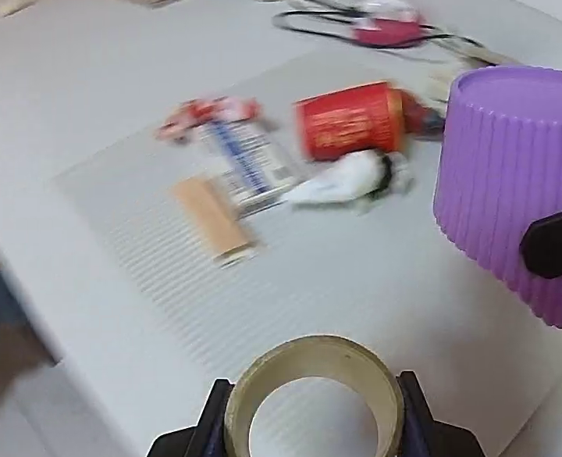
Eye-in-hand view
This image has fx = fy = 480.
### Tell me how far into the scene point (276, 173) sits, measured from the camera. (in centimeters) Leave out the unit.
37.5

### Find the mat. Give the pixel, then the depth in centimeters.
(190, 275), 33.2 centimeters

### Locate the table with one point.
(65, 87)

